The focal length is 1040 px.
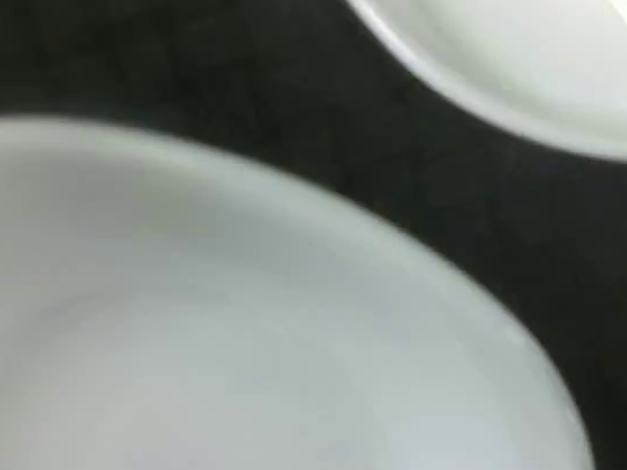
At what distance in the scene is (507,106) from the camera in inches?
6.04

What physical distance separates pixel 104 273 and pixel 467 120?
63 mm

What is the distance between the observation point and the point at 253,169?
15.7cm

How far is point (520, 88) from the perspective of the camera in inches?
6.11

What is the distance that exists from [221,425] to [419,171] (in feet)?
0.179

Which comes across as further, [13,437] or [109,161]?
[13,437]

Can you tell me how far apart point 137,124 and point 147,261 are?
0.95 inches

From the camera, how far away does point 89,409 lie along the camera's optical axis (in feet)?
0.585

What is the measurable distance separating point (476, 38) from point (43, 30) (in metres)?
0.069

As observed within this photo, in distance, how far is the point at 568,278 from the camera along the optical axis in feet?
0.573

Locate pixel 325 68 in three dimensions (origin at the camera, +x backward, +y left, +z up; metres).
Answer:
(-0.170, -0.002, 0.027)

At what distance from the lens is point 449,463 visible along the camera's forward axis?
0.168 m

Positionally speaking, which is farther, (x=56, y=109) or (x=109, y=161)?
(x=56, y=109)

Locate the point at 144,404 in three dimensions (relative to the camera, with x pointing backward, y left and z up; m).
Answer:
(-0.178, 0.028, -0.029)

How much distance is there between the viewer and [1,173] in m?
0.157

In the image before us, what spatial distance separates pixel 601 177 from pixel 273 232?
56 millimetres

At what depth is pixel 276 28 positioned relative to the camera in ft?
0.554

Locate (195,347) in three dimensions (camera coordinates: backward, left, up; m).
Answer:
(-0.173, 0.019, -0.019)

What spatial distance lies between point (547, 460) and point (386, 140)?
0.189 feet

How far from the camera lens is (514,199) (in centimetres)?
17.3
